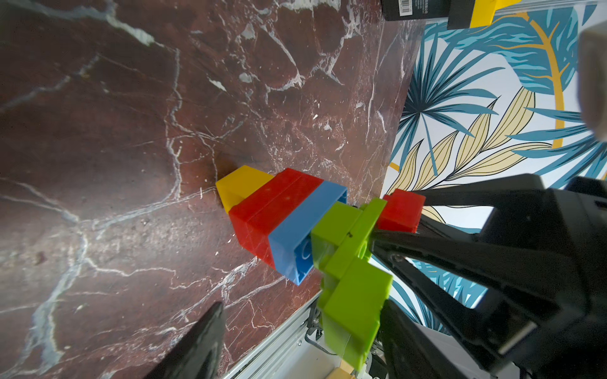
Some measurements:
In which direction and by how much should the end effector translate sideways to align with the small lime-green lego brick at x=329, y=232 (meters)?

0.015 m to the right

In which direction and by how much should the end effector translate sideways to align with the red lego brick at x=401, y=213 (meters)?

0.062 m to the right

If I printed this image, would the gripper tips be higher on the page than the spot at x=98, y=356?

yes

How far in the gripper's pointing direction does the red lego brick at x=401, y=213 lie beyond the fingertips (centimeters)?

5.2 cm

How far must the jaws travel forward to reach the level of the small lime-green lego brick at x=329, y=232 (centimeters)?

3.6 cm

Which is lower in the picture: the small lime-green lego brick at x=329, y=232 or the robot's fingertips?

the robot's fingertips

